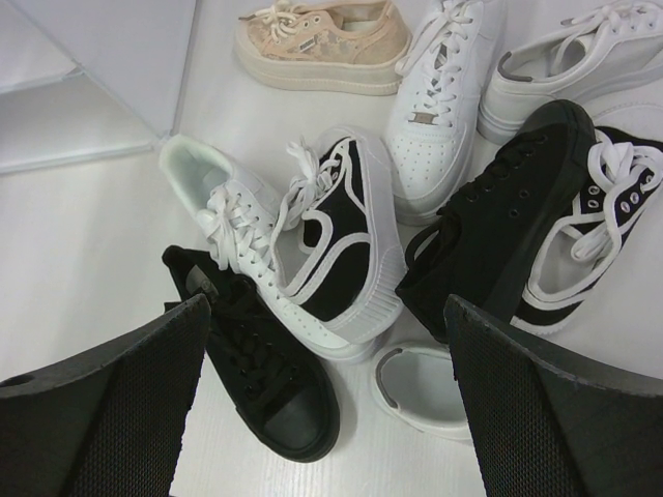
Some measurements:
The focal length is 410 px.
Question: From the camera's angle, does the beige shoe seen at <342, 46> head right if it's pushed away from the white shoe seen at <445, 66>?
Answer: no

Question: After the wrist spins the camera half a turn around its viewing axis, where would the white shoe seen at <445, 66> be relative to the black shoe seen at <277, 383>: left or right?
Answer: left

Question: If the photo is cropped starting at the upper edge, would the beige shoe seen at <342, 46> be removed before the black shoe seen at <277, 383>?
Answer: yes

